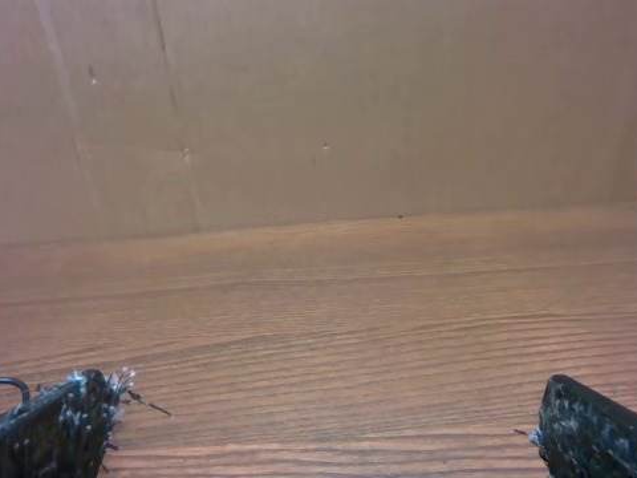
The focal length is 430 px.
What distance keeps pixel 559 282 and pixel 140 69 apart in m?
0.562

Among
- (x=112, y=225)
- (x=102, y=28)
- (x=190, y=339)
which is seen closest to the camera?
(x=190, y=339)

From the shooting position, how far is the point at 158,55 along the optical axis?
1.805 ft

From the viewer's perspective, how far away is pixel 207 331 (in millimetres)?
423

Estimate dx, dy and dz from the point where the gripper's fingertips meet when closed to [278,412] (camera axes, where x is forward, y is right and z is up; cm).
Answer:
(23.1, -3.3, -9.6)

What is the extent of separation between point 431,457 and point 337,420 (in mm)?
70

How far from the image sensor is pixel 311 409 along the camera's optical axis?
32.4 cm

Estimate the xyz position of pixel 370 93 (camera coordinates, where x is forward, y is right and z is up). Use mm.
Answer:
(565, 70, 192)

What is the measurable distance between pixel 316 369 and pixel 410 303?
0.424ft

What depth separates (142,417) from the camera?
333mm

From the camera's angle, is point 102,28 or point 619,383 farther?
point 102,28

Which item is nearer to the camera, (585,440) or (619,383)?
(585,440)

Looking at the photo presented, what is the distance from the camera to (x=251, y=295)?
1.562 ft

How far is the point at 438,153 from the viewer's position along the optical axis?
1.960ft

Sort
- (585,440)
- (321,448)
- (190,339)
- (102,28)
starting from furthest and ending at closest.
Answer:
(102,28) → (190,339) → (321,448) → (585,440)

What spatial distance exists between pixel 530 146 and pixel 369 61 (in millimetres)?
255

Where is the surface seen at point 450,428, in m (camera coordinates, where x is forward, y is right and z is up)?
(0.298, 0.093, -0.132)

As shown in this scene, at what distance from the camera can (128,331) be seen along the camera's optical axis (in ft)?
1.427

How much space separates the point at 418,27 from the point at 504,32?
110mm

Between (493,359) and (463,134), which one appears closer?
(493,359)

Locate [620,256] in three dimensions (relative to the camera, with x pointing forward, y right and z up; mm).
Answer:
(478, 347, -21)

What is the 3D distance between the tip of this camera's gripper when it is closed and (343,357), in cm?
28.6

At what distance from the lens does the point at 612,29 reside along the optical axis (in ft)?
1.728

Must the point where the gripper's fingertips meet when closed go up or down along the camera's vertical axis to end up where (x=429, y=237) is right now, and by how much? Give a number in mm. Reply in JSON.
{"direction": "up", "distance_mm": 37}

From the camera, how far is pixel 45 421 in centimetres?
7.5

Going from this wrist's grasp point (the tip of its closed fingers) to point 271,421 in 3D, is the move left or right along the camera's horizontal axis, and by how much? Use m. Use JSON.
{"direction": "left", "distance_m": 0.037}
